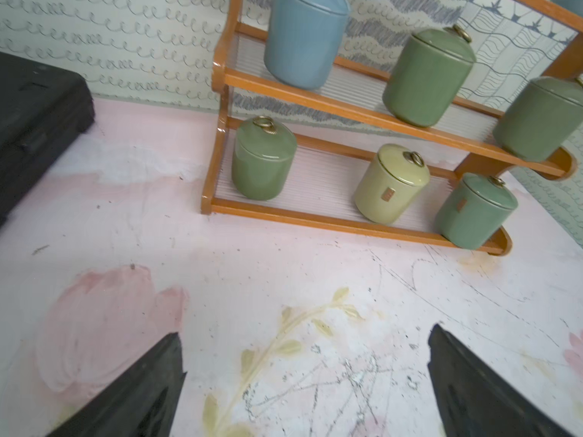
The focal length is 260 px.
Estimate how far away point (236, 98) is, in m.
0.487
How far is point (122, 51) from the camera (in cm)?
39.0
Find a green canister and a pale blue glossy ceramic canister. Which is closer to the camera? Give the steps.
Green canister: pixel (265, 146), depth: about 29.5 cm
Pale blue glossy ceramic canister: pixel (311, 8), depth: about 22.0 cm
Compare the depths: 22.0 < 29.5
Answer: pale blue glossy ceramic canister
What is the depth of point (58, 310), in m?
0.223
